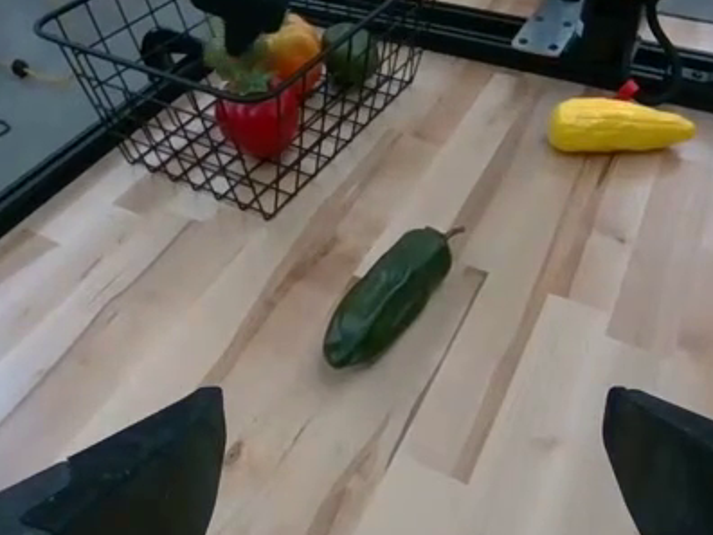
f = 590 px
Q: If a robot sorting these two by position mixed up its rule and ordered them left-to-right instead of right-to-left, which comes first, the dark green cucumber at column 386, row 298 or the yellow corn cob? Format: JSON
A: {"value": "the dark green cucumber"}
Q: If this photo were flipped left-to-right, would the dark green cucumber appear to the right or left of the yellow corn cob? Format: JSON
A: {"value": "right"}
